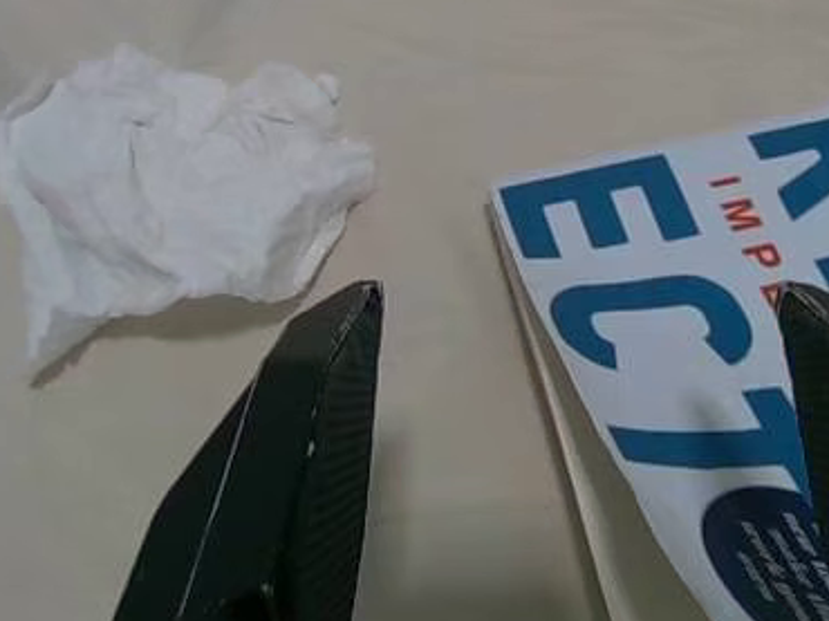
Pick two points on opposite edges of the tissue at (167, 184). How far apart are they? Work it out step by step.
True size ≈ 8.3 cm
Edge pixels: (18, 229), (344, 132)
Size in the image = √((344 − 18)² + (229 − 132)²) = 340 px
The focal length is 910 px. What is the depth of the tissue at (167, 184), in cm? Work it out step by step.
Distance = focal length × true size ÷ size in the image = 910 × 8.3 ÷ 340 = 22.2 cm
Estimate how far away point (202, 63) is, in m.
0.258
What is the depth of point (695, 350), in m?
0.184
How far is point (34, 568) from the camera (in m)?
0.175
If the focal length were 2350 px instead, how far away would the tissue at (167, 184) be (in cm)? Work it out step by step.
Distance = focal length × true size ÷ size in the image = 2350 × 8.3 ÷ 340 = 57.4 cm
